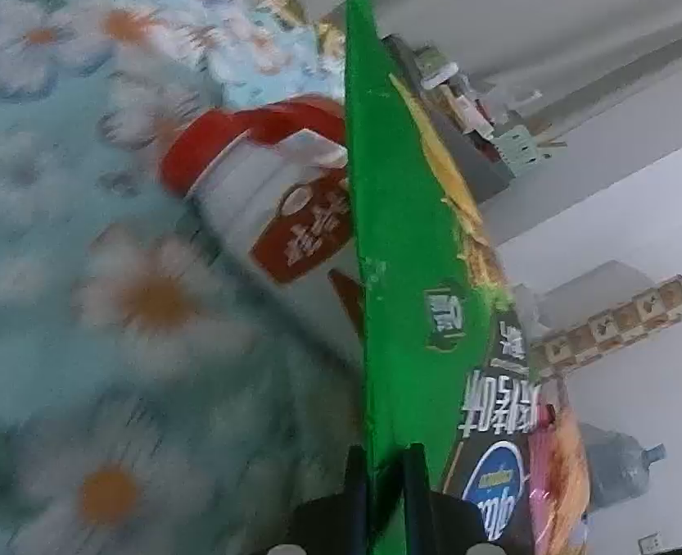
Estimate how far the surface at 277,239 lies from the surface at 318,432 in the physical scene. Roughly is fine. 8 cm
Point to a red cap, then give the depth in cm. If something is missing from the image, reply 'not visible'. 204,150, 20 cm
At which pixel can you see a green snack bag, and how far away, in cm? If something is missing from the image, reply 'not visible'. 417,275, 14 cm
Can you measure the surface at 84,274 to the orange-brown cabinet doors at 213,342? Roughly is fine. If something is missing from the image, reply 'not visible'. not visible
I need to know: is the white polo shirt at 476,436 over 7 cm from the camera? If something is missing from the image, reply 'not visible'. not visible
